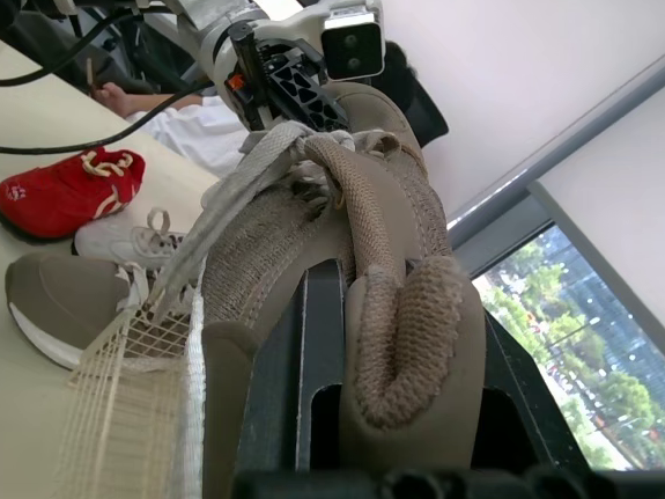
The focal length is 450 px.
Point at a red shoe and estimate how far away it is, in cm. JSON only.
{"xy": [47, 202], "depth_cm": 41.7}
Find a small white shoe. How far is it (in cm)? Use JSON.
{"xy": [122, 242], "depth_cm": 45.7}
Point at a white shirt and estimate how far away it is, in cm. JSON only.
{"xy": [206, 132], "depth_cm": 102.4}
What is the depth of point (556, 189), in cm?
111.3
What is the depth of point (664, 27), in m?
1.021
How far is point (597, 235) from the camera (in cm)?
106.0
